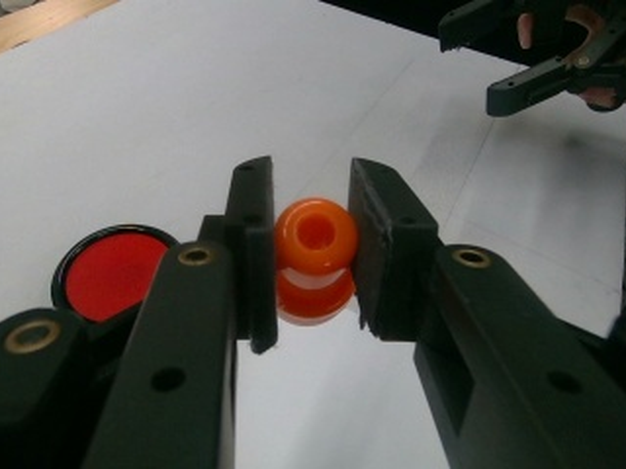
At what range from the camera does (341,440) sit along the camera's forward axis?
0.188 m

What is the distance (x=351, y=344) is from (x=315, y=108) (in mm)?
207

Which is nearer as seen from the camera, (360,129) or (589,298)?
(589,298)

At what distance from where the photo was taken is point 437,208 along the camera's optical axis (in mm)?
292

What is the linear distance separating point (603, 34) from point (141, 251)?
27.6 centimetres

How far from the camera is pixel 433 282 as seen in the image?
8.1cm

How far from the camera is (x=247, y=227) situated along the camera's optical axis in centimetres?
8.1

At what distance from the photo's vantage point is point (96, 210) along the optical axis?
25.0cm

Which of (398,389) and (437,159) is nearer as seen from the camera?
(398,389)

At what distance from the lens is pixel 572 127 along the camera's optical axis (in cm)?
37.9

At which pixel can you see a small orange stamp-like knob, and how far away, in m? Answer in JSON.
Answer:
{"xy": [313, 256], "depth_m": 0.100}

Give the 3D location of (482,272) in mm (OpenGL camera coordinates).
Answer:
(29, -7, -76)

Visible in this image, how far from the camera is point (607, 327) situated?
0.249 m

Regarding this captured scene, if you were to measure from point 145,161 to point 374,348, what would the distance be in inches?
7.59

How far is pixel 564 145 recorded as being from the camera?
36.0cm

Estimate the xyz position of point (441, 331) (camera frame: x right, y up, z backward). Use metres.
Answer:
(0.023, -0.018, -0.080)

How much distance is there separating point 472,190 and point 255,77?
0.668 ft

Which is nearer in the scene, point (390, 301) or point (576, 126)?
point (390, 301)
